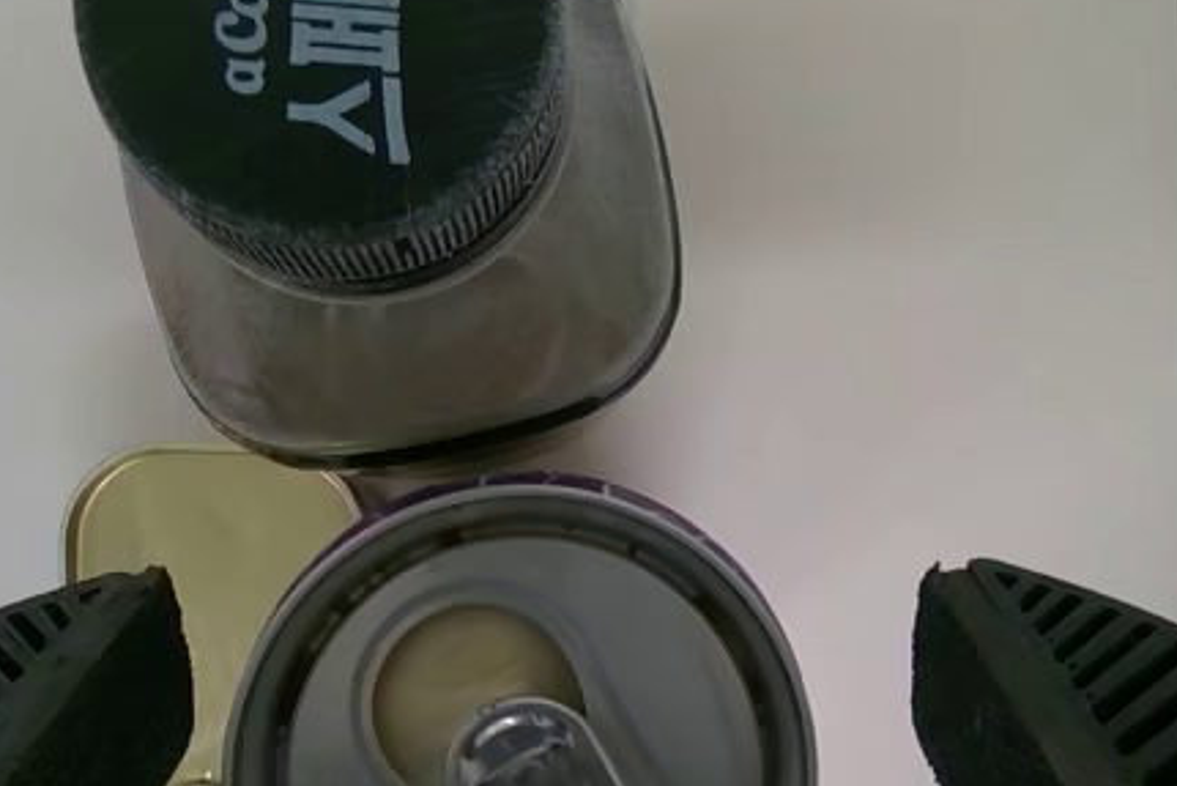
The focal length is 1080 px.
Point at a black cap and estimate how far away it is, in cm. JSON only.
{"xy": [327, 50], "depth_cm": 8.4}
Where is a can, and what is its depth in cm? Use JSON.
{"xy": [521, 749], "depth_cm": 10.0}
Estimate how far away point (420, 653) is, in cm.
10.1
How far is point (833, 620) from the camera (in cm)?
25.4
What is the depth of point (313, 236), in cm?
8.6
